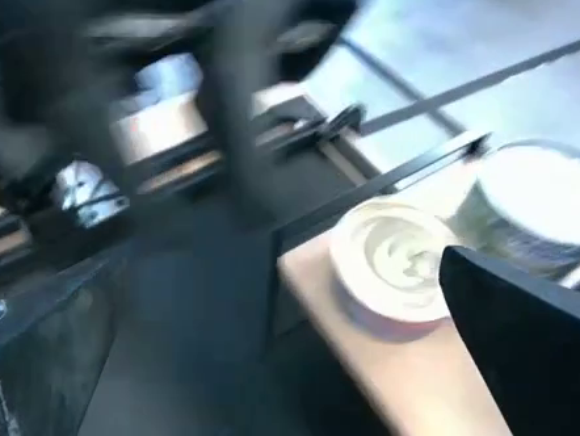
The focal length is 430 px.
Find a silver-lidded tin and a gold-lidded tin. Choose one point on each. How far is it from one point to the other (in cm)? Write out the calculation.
Silver-lidded tin: pixel (546, 210), depth ≈ 26.7 cm
Gold-lidded tin: pixel (391, 238), depth ≈ 28.4 cm
Offset in the image plane ≈ 9.5 cm
Depth offset = 28.4 - 26.7 = 1.7 cm
Total distance = √(offset in the image plane² + depth offset²) = √(9.5² + 1.7²) = 9.7 cm
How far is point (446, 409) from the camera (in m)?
0.26
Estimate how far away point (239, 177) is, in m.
0.14
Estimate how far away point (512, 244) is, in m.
0.27
